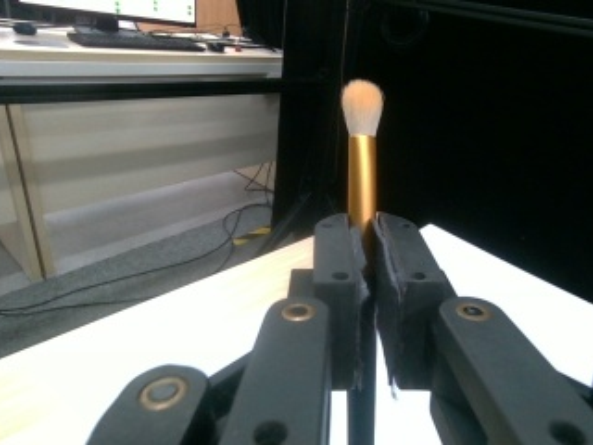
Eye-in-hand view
Q1. In three-dimensional space, how far apart are point 158,290 and point 564,227?
[A] 2.5 m
[B] 4.5 m
[C] 1.3 m
A1. [C] 1.3 m

Q2. In three-dimensional space, how far apart are point 371,47 and point 152,45?
[A] 0.8 m
[B] 1.8 m
[C] 0.5 m
[D] 1.2 m
A2. [A] 0.8 m

Q3. In three-dimensional space, how far apart are point 243,260 and point 582,254?
[A] 1.9 m
[B] 0.8 m
[C] 1.2 m
A3. [C] 1.2 m

Q4. please estimate depth for point 371,47
[A] 1.4 m
[B] 0.7 m
[C] 6.3 m
[D] 3.0 m
A4. [A] 1.4 m

